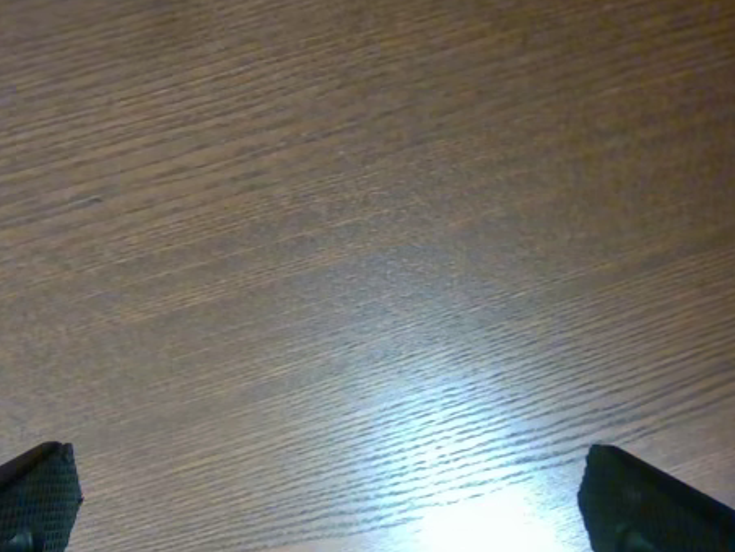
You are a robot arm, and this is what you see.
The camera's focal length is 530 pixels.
> Checking: how far is the surface at (207,227) from the surface at (625,391)?
about 21.2 centimeters
> The surface at (648,373) and the surface at (426,380): distance?
about 11.2 centimeters
> Is it more than 40 centimeters from the camera to the surface at (124,289)? Yes or no?
no
> Less than 40 centimeters from the camera: is that where the surface at (648,373) is? Yes or no?
yes
> Next, the distance between the surface at (124,289) and the surface at (646,215).
about 22.6 centimeters
